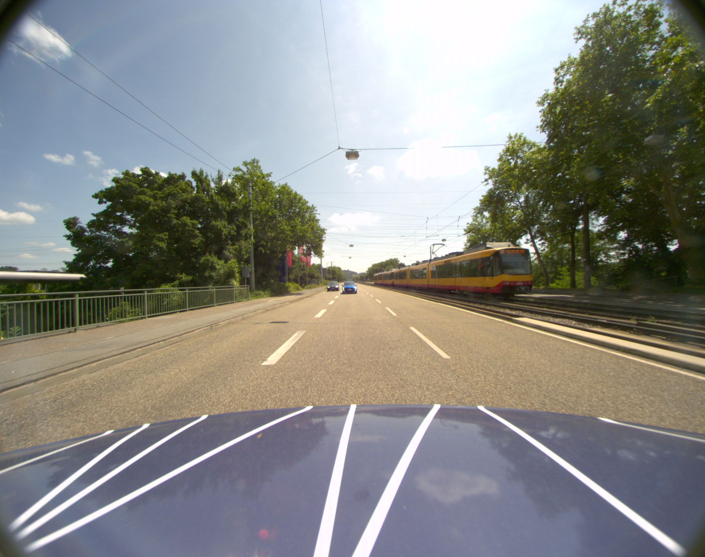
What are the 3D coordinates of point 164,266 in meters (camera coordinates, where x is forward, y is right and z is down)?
(17.34, -13.25, -1.07)

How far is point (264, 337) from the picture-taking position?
7527 mm

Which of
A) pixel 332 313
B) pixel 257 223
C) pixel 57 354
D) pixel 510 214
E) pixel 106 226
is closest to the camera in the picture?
pixel 57 354

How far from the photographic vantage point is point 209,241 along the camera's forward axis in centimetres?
2018

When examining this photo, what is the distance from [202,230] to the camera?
65.7 feet

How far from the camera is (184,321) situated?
995 centimetres

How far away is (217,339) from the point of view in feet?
24.5

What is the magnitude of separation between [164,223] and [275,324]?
15.4 metres

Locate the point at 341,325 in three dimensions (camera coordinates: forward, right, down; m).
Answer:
(9.24, -0.46, 1.65)

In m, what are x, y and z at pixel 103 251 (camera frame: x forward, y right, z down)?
(21.19, -21.40, -2.54)

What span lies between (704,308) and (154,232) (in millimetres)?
30710

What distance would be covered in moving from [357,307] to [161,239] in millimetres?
14191

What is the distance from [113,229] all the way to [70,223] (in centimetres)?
225

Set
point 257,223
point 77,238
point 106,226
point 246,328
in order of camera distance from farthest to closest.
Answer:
point 257,223 → point 106,226 → point 77,238 → point 246,328

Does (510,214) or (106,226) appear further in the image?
(510,214)

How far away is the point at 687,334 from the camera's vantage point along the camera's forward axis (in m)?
6.20

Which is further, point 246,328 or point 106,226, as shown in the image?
point 106,226

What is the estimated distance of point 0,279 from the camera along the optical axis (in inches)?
720

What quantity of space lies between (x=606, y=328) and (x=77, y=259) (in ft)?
101

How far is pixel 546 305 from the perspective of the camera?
542 inches

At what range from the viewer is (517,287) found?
1365cm

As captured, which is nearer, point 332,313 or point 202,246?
point 332,313

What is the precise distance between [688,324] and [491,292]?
8.07m
